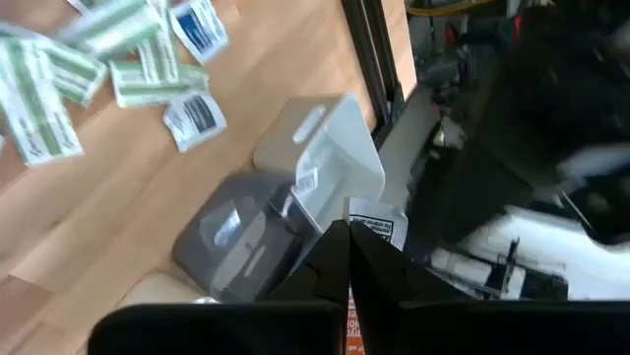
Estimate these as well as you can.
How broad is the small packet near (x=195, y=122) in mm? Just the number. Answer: 53
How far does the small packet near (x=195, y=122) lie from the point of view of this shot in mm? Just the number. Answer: 313
